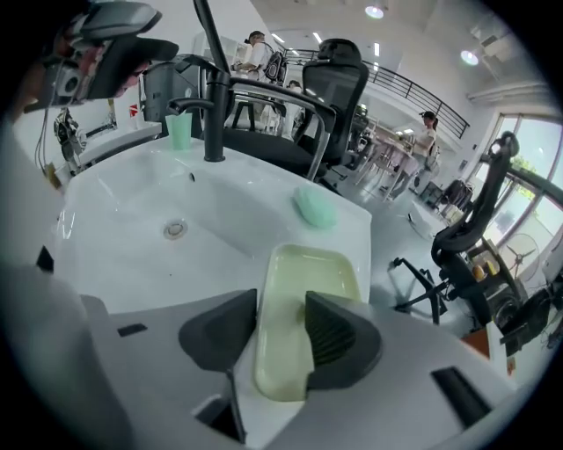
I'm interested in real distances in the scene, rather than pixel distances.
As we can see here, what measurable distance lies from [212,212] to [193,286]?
0.143 metres

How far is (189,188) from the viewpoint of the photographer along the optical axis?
0.252m

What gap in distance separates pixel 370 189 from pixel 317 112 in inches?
81.81

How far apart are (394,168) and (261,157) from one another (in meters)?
2.052

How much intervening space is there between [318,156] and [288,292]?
0.476 meters

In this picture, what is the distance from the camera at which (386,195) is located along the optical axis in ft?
5.403

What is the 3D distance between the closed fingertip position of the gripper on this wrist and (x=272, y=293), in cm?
0.6

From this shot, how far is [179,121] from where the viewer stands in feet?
0.755

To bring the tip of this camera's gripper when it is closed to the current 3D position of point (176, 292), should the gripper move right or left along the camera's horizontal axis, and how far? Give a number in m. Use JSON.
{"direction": "left", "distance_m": 0.173}

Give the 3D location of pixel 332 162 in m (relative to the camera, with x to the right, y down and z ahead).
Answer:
(0.351, -0.443, 0.846)

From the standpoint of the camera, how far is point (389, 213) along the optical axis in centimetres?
150.2

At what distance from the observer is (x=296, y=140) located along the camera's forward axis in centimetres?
90.8

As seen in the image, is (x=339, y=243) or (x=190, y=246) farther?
(x=190, y=246)

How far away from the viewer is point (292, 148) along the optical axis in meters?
0.611

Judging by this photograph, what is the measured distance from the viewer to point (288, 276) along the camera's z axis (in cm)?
11.2

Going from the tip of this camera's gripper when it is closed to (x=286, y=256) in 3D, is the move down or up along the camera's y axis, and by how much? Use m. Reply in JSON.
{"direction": "up", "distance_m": 0.025}

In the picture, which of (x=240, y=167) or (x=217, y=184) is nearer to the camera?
(x=217, y=184)

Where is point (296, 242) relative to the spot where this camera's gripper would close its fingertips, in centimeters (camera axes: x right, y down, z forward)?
(2.4, -3.3, 5.0)

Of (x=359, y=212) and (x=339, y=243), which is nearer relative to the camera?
(x=339, y=243)

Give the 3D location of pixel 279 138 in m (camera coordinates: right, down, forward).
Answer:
(-0.023, -0.538, 0.733)

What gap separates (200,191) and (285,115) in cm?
78.5

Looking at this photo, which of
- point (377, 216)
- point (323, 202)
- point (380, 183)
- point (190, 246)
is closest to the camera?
point (323, 202)

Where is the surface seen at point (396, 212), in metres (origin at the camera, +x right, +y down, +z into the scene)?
(1.673, -0.191, 1.599)

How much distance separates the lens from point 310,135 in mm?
820

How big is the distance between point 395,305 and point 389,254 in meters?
0.453

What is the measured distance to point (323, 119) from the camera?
339 millimetres

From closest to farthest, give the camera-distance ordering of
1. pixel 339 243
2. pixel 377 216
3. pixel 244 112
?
1. pixel 339 243
2. pixel 244 112
3. pixel 377 216
